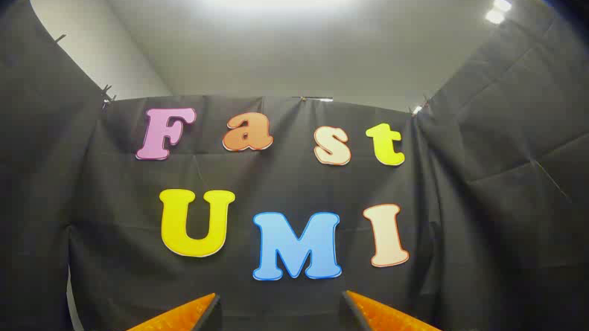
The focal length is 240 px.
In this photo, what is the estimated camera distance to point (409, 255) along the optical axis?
0.888 m

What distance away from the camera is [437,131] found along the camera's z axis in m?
1.045

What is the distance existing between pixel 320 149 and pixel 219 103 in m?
0.580

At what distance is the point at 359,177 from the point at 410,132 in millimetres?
462

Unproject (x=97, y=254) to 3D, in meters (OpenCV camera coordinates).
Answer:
(-0.850, 0.399, 0.731)

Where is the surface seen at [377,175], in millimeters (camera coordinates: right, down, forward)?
(378, 42, 1074)

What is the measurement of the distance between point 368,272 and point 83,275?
1.261 m

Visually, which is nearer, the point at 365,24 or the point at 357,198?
the point at 357,198

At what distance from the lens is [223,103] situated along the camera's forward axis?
118.5 cm

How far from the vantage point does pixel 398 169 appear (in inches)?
43.42

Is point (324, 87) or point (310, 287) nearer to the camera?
point (310, 287)

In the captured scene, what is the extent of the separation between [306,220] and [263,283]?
328 millimetres

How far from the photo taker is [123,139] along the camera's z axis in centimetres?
99.2

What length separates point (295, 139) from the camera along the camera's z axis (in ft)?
3.667

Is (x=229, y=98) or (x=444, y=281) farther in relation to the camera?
(x=229, y=98)

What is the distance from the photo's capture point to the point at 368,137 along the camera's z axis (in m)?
1.174

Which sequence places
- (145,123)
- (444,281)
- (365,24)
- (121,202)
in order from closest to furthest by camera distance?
(444,281) < (121,202) < (145,123) < (365,24)

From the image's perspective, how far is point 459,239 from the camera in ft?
2.515

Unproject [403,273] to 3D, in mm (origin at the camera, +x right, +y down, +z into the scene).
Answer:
(465, 491, 845)

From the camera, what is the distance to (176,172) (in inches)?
38.52

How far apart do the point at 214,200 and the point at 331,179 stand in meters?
0.500

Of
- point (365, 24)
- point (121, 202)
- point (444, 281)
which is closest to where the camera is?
point (444, 281)

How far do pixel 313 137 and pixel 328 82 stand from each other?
184.2cm
